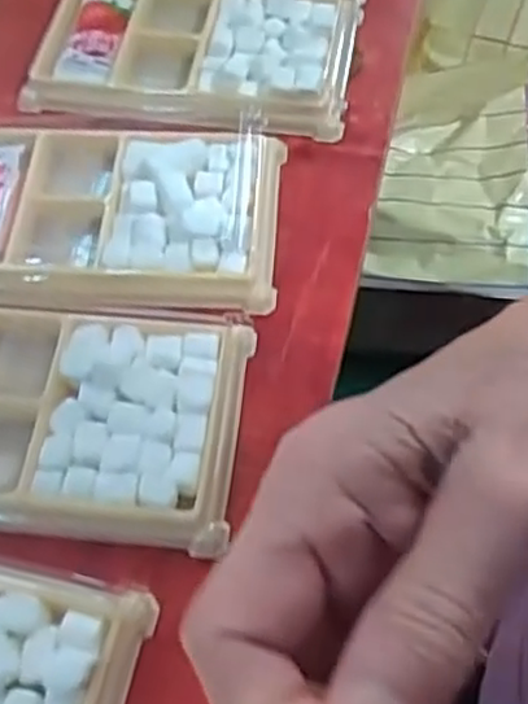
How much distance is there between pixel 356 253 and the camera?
1.058ft

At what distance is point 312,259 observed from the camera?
321 millimetres

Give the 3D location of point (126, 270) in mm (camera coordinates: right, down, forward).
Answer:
(-50, -30, 310)

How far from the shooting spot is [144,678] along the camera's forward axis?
259 millimetres

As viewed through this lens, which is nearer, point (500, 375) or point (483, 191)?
point (500, 375)

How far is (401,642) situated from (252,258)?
6.94 inches

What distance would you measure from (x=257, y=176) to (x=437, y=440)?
185mm

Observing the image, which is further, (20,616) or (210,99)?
(210,99)

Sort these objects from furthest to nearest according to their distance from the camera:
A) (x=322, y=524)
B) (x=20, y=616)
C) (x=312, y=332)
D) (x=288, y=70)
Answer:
1. (x=288, y=70)
2. (x=312, y=332)
3. (x=20, y=616)
4. (x=322, y=524)

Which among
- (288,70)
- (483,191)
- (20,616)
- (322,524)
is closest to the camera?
(322,524)

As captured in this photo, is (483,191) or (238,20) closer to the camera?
(238,20)

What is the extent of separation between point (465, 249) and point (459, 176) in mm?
81

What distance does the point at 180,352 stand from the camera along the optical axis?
0.965ft

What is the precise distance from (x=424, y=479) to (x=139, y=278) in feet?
0.546

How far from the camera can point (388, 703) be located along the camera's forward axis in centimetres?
15.7

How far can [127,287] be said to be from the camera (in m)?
0.312

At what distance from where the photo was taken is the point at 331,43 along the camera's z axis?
13.89 inches

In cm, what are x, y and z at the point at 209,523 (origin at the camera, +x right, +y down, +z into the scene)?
(-1.7, 5.3, 26.9)

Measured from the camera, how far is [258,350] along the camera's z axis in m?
0.306

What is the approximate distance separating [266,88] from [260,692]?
249 millimetres

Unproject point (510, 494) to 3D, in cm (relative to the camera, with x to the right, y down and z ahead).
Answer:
(4.5, 2.6, 15.9)

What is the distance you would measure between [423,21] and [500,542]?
85.3 centimetres

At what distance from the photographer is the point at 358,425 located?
0.559 ft
